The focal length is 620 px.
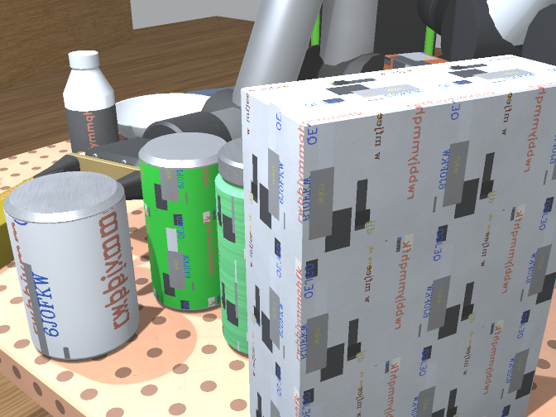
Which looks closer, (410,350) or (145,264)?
(410,350)

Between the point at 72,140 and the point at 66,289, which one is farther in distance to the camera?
the point at 72,140

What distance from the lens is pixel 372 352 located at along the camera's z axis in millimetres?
283

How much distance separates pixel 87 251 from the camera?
1.264ft

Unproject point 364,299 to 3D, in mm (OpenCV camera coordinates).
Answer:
(37, 39, 267)

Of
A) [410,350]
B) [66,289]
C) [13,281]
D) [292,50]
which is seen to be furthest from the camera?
[292,50]

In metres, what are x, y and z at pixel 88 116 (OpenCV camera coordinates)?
(-0.199, -0.097, 0.661)

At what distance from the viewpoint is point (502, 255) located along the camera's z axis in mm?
298

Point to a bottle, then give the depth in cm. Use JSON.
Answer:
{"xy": [89, 103], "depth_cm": 65.5}

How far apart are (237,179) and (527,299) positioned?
0.172 meters

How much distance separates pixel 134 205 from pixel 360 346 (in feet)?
1.344

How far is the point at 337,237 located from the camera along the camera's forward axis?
0.246 metres

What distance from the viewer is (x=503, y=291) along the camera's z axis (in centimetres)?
31.0

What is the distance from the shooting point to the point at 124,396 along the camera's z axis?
389 mm

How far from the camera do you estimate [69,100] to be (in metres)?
0.657

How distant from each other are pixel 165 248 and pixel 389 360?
209 millimetres

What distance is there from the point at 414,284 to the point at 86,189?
229 mm

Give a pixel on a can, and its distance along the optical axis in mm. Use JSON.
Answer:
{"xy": [182, 218], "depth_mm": 431}

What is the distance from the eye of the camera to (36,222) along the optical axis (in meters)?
0.371
